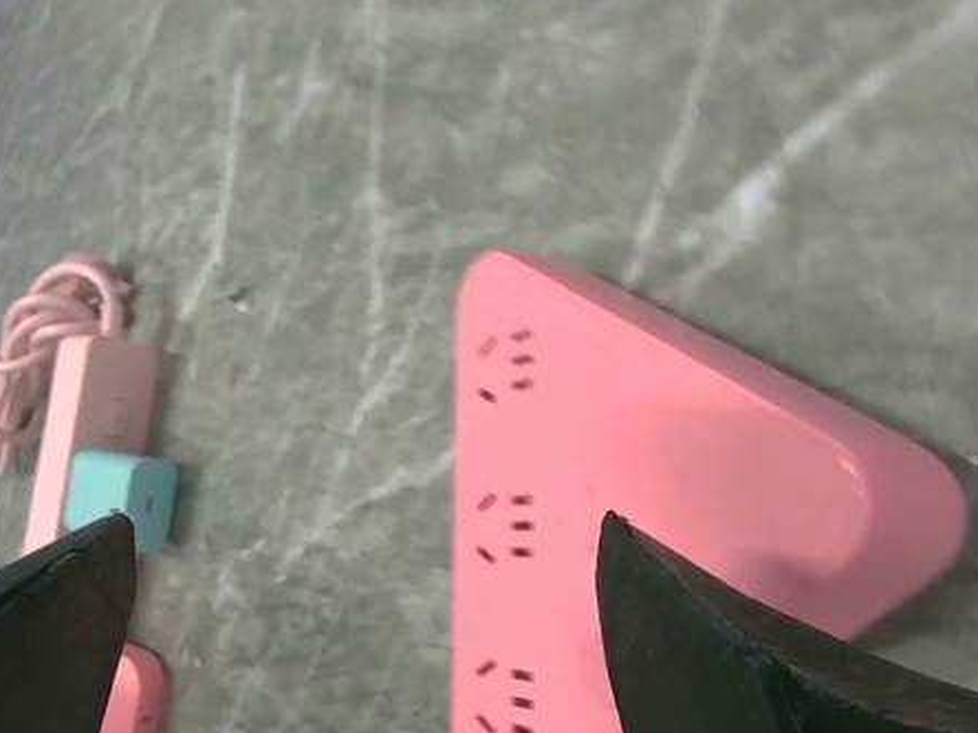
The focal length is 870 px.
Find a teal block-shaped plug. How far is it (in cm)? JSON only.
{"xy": [126, 483], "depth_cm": 38.2}
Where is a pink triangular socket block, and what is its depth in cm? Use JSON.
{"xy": [598, 406], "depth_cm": 19.4}
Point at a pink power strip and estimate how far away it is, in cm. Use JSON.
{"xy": [102, 377], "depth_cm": 41.4}
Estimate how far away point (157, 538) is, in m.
0.398
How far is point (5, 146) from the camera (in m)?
0.701
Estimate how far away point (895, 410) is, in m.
0.185
